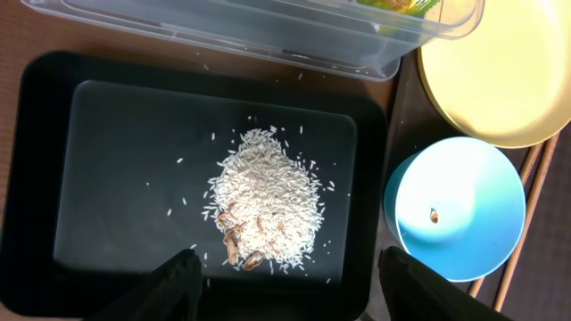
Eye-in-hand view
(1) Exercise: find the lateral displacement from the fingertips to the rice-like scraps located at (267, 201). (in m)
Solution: Left: 0.017 m.
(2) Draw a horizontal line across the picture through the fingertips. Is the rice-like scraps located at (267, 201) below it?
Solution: No.
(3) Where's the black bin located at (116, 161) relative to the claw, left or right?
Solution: Left.
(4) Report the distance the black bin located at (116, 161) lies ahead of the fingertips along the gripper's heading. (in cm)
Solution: 14.6 cm.
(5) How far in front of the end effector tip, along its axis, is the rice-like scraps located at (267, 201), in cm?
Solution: 14.2 cm.
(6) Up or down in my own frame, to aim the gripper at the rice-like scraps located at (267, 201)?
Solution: Down.
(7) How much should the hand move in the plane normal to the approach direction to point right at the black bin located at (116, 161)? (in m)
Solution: Left: 0.143 m; down: 0.035 m.
